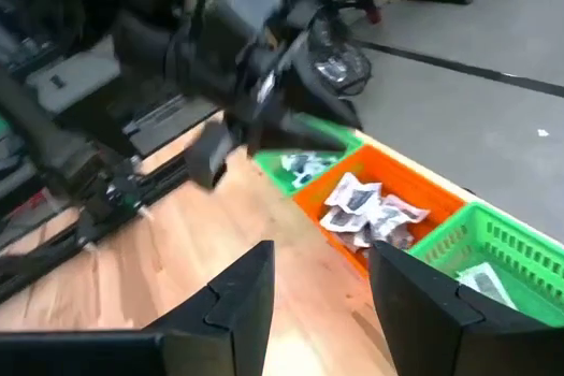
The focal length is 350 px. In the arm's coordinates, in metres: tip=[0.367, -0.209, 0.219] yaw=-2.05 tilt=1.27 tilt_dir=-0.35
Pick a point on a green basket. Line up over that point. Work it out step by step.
Green basket: at (562, 291)
Spot straight below the gripper: below the image
Gap right in the image ~ 0.121 m
Gap up in the image ~ 0.080 m
Image right, in the arm's axes = (cos(yaw), sin(yaw)) = (cos(-2.05), sin(-2.05)) = (-0.461, -0.887)
Image up, in the arm's axes = (-sin(yaw), cos(yaw)) = (0.887, -0.461)
Move = gap right * image right + gap up * image up = 0.121 * (-0.461, -0.887) + 0.080 * (0.887, -0.461) = (0.015, -0.144) m
Target = tip + move = (0.367, -0.209) + (0.015, -0.144) = (0.382, -0.353) m
Distance to move = sqrt(0.015**2 + (-0.144)**2) = 0.145 m
Lined up already (within 0.02 m)? 0.145 >= 0.02, so no
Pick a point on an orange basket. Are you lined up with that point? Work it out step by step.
Orange basket: at (376, 168)
Spot straight below the gripper: below the image
Gap right in the image ~ 0.020 m
Gap up in the image ~ 0.263 m
Image right, in the arm's axes = (cos(yaw), sin(yaw)) = (cos(-2.05), sin(-2.05)) = (-0.461, -0.887)
Image up, in the arm's axes = (-sin(yaw), cos(yaw)) = (0.887, -0.461)
Move = gap right * image right + gap up * image up = 0.020 * (-0.461, -0.887) + 0.263 * (0.887, -0.461) = (0.224, -0.139) m
Target = tip + move = (0.367, -0.209) + (0.224, -0.139) = (0.591, -0.348) m
Distance to move = sqrt(0.224**2 + (-0.139)**2) = 0.264 m
Lined up (within 0.02 m)? 0.264 >= 0.02, so no
